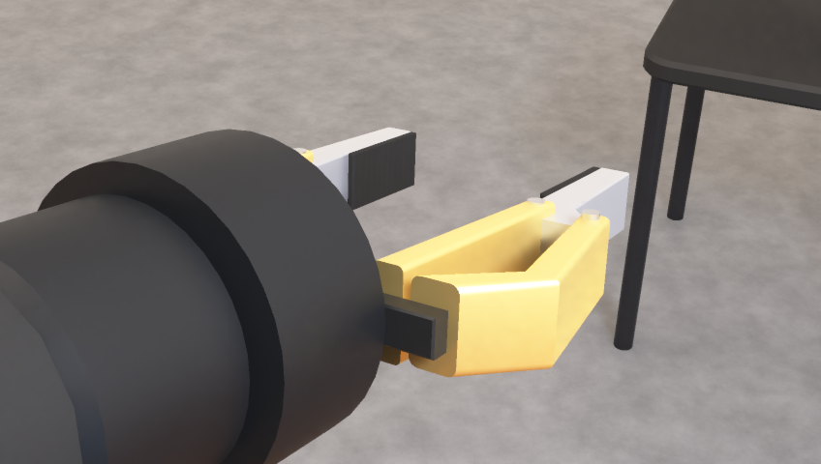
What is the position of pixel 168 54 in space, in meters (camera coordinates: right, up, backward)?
(-0.515, 0.379, -2.533)

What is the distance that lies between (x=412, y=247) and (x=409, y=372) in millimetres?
1421

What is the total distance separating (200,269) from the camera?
0.717 ft

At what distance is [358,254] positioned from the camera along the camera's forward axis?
24.3 cm

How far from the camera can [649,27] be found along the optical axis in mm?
2698

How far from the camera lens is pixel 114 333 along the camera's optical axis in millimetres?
198

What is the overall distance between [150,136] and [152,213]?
2060 mm

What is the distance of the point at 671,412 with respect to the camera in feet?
5.281

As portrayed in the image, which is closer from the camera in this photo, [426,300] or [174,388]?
[174,388]

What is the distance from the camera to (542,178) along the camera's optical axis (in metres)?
2.126

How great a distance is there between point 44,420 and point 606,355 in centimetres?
156.8

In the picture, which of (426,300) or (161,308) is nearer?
(161,308)

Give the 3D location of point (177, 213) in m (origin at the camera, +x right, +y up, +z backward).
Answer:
(-0.044, 0.004, -0.227)

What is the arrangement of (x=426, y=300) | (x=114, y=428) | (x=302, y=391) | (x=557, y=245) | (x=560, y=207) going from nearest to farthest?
(x=114, y=428) < (x=302, y=391) < (x=426, y=300) < (x=557, y=245) < (x=560, y=207)

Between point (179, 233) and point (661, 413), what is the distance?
1459mm

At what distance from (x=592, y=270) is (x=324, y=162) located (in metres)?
0.094

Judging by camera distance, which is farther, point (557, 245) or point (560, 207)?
point (560, 207)

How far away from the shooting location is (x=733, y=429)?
158.3cm

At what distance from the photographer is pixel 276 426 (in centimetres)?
22.7

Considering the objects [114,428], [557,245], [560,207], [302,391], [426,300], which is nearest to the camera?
[114,428]

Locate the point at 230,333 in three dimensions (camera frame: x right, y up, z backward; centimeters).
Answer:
(-3.3, -1.9, -21.8)

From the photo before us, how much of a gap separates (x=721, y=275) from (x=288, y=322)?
173.7cm

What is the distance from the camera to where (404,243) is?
1.943 m
